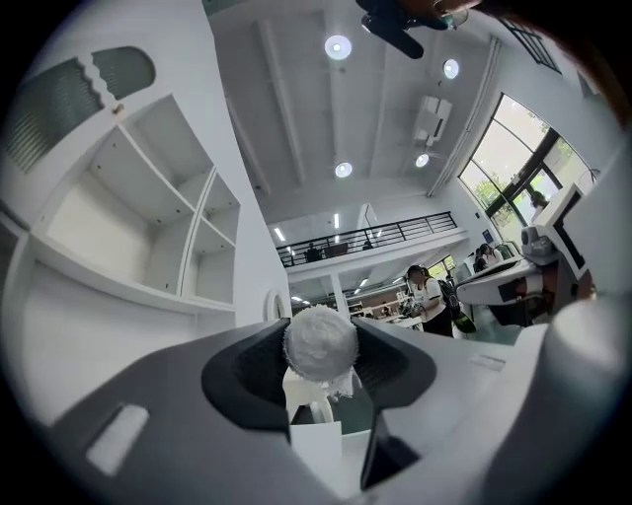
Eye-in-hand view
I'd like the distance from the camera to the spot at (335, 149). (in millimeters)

It's roughly 4248 millimeters from the lens.

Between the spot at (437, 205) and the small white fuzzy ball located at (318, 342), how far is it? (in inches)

The distance is about 280.1 inches.

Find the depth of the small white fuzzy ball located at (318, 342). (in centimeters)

It's about 7.4 centimeters away.

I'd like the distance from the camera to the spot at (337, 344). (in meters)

It's 0.075 meters away.

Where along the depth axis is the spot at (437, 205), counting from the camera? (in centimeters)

491.0 centimeters from the camera.

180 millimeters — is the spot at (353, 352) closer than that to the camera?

yes

